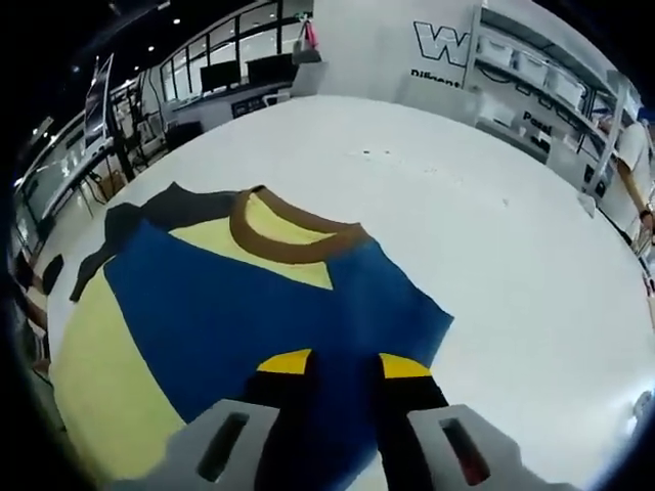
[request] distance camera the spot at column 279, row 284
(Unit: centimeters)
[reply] About 15 cm.
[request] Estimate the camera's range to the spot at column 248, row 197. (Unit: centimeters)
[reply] About 21 cm.
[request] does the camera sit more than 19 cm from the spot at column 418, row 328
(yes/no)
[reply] No.
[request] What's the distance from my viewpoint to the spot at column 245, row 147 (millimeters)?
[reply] About 330 mm.
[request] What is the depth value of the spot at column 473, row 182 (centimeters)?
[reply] About 27 cm.
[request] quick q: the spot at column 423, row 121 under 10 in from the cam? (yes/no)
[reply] No.
